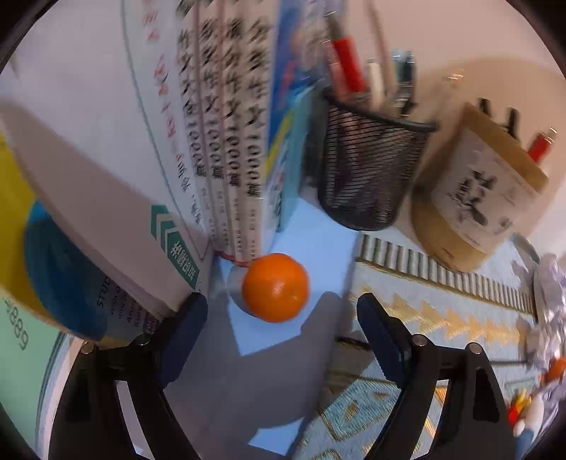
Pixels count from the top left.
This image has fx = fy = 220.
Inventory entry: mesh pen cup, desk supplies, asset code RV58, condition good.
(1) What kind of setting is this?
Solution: It looks like a cluttered desk or shelf top, with upright books or magazines and containers of pens.
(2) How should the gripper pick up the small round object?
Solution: It should close gently on both sides of the ball so that it doesn't roll away.
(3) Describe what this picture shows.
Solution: Two dark gripper fingers reach towards a small orange ball on a pale surface, beside upright books or magazines, a black mesh cup of pens, another holder and a patterned cloth or mat.
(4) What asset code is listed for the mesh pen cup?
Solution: RV58
(5) Would you say the point at (318, 247) lies more than 20 centimeters from where the camera is? Yes or no?
Solution: no
